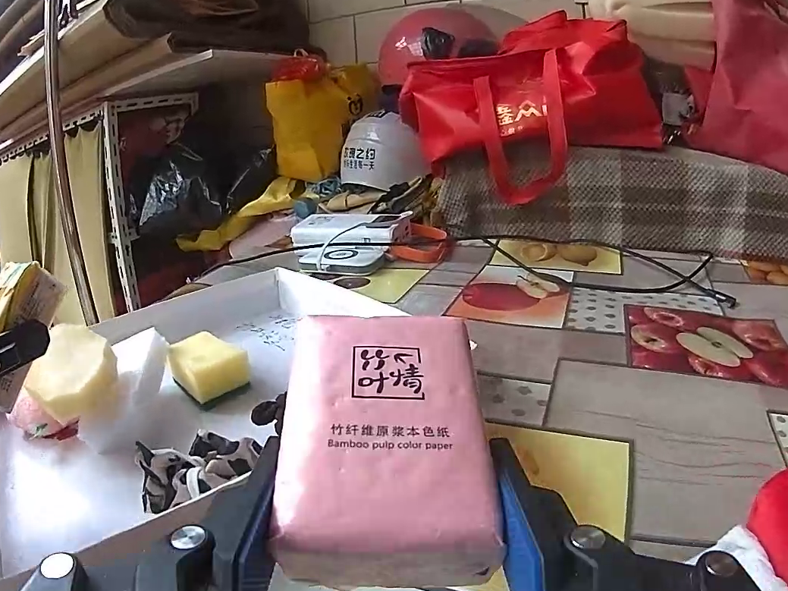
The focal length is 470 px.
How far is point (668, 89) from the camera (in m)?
0.644
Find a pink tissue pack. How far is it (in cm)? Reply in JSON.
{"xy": [387, 495], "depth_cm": 9.2}
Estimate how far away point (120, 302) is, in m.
1.032
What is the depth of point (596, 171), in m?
0.609
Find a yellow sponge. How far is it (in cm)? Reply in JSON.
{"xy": [205, 365], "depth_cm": 28.8}
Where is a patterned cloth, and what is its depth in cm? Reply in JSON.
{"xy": [673, 197], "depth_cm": 56.4}
